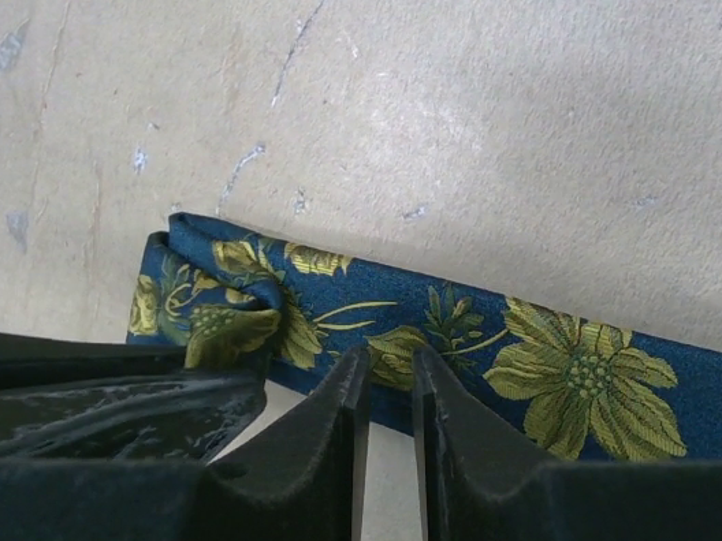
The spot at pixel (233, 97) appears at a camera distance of 18.1 cm.
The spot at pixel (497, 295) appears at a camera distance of 13.7 cm.
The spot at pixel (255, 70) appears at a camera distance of 17.5 cm.
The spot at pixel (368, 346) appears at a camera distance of 15.4 cm.
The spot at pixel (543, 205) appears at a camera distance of 13.3 cm.
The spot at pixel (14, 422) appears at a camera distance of 9.9 cm.
